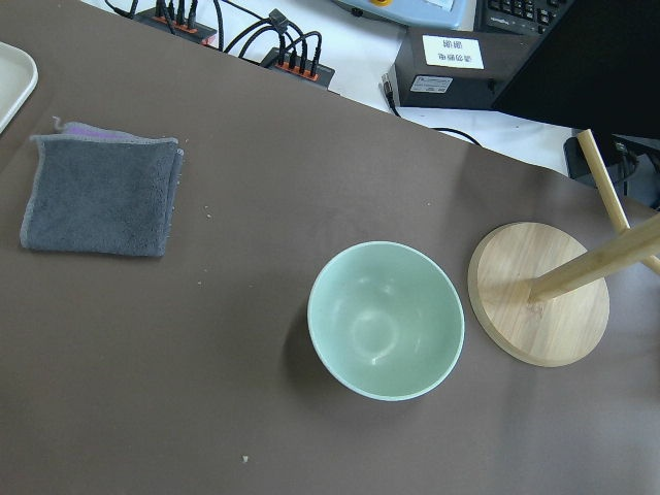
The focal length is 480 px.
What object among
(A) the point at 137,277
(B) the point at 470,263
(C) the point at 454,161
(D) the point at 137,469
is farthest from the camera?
(C) the point at 454,161

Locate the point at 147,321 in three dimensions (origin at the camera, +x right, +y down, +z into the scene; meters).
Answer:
(-0.161, 0.066, 0.420)

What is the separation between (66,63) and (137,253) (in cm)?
23.3

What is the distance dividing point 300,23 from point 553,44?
0.38 metres

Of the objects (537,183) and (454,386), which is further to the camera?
(537,183)

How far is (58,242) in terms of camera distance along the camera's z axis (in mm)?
422

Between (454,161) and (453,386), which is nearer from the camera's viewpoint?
(453,386)

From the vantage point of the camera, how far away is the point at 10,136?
18.11 inches

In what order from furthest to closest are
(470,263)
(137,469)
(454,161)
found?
(454,161)
(470,263)
(137,469)

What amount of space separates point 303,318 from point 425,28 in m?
0.44

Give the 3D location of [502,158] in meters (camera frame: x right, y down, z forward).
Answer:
(0.196, -0.100, 0.545)

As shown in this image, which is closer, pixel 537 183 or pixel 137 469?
pixel 137 469

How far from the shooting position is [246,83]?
0.53m

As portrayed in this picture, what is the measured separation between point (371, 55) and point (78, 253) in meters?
0.49

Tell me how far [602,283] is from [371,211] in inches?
9.90

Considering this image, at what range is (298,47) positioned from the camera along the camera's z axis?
2.078ft

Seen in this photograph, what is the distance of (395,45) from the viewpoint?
0.71 metres

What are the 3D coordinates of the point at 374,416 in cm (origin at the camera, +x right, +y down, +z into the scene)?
(3.9, 15.1, 42.3)

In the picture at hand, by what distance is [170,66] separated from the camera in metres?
0.52

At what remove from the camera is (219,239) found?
18.01 inches

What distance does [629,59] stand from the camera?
45.5 centimetres

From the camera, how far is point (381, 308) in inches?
17.52

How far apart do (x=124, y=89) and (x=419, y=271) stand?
0.36 m
